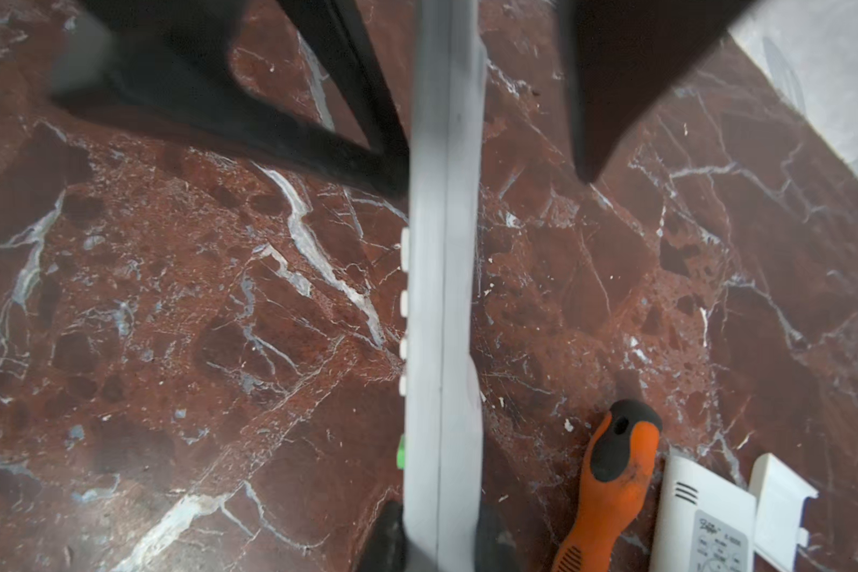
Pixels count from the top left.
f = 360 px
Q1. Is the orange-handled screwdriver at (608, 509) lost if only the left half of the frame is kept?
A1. yes

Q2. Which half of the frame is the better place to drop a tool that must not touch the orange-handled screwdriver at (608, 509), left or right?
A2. left

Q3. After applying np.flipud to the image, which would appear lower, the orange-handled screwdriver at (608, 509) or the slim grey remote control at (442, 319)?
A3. the slim grey remote control

